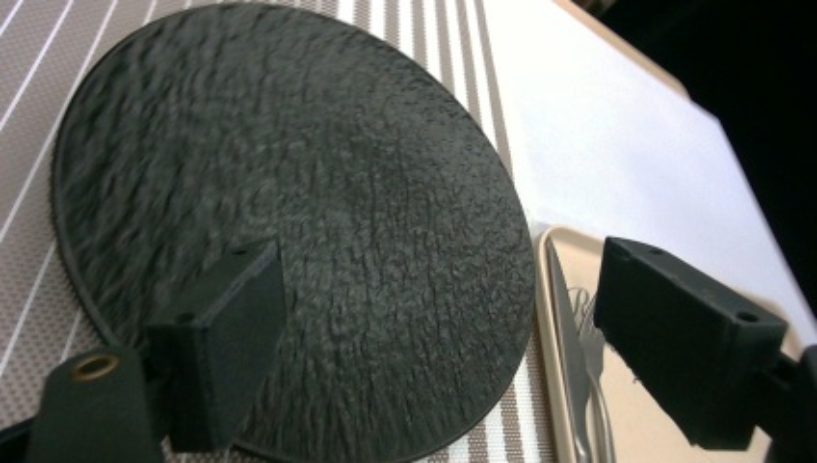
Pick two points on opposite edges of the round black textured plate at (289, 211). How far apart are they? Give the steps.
True span ≈ 20.4 cm
Opposite edges: (92, 72), (505, 389)
Span in the image = √((505 - 92)² + (389 - 72)²) = 521 px
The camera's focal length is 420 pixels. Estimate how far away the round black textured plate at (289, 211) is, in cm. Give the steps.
Depth = focal length · true span / span in the image = 420 · 20.4 / 521 = 16.4 cm
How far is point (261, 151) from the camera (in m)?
0.179
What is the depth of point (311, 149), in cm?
19.5
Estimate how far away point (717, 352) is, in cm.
6.8
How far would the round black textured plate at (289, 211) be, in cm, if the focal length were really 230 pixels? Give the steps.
Depth = focal length · true span / span in the image = 230 · 20.4 / 521 = 9.0 cm
